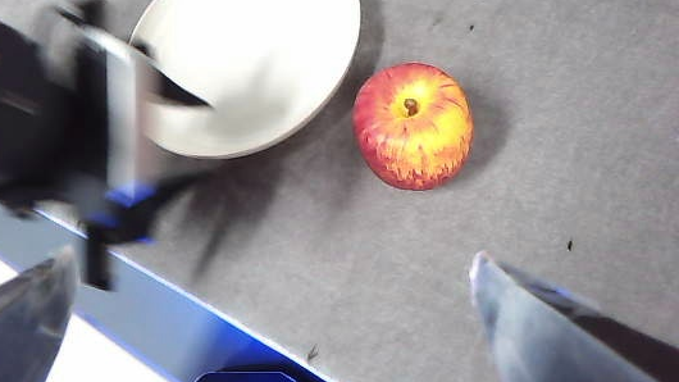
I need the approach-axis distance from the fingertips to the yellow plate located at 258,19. about 38 cm
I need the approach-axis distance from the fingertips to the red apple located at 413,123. about 19 cm
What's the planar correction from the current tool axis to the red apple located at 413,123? right: 8 cm; down: 3 cm
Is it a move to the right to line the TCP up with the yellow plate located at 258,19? no
